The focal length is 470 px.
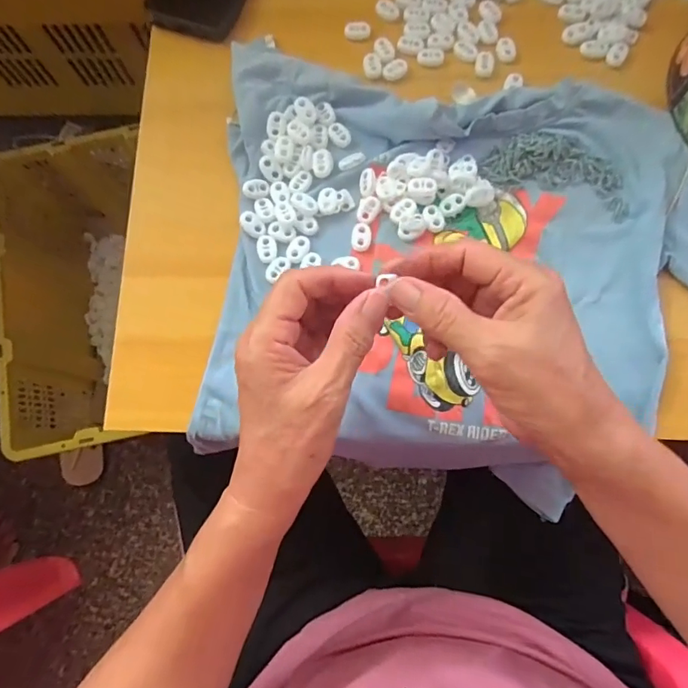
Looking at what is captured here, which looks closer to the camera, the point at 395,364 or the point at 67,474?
the point at 395,364

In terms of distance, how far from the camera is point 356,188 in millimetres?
378

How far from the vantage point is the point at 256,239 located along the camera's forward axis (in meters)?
0.368

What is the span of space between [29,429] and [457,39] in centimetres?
72.1

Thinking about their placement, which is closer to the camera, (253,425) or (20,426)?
(253,425)

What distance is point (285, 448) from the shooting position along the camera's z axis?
0.774ft

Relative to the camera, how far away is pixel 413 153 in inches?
14.87

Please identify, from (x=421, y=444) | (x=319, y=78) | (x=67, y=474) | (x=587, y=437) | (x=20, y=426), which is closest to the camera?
(x=587, y=437)

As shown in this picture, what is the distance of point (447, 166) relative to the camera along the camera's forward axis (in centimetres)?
37.6

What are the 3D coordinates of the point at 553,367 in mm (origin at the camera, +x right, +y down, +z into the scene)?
(98, 11, 219)

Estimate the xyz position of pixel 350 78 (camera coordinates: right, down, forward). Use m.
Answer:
(0.005, -0.217, 0.384)

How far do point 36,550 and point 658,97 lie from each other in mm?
1091

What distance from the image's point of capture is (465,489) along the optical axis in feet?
1.588

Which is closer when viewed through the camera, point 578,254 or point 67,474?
point 578,254

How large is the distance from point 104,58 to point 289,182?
0.736m

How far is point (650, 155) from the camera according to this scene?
1.205 feet

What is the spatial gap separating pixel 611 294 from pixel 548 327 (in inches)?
6.59

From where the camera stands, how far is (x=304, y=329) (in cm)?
28.8

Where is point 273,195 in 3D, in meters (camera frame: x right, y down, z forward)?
(-0.057, -0.119, 0.375)

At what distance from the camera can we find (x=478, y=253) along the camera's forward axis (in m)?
0.243

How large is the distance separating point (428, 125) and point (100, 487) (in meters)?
0.815

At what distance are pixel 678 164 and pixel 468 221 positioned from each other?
0.573ft

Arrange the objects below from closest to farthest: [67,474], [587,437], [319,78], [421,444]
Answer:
[587,437], [421,444], [319,78], [67,474]
